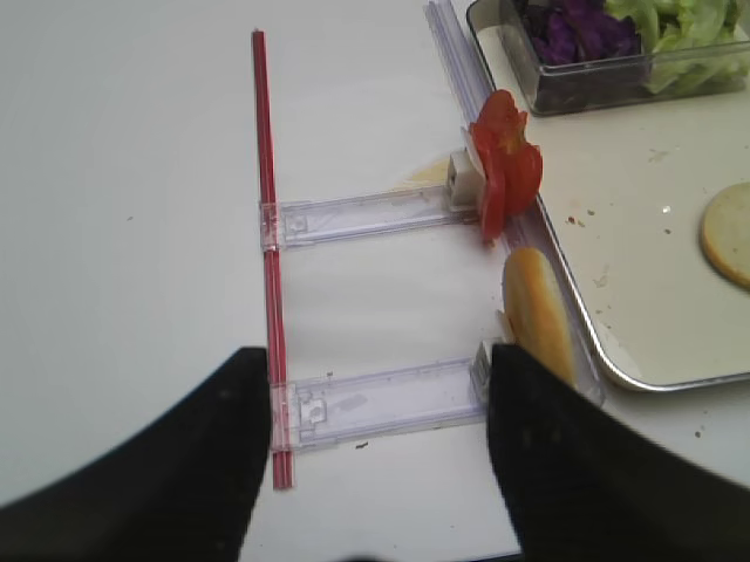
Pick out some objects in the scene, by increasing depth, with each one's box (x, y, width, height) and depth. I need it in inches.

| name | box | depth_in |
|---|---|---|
| round yellow patty | [503, 247, 72, 139] | 10.2 |
| red rod | [252, 30, 41, 459] | 12.4 |
| red tomato slice | [479, 152, 27, 92] | 14.1 |
| red tomato slice | [504, 144, 39, 71] | 14.1 |
| red tomato slice | [477, 90, 50, 55] | 15.5 |
| beige tray | [468, 0, 282, 391] | 16.1 |
| clear plastic container | [468, 0, 282, 116] | 17.1 |
| green lettuce | [606, 0, 143, 95] | 18.3 |
| purple cabbage | [521, 0, 120, 66] | 18.5 |

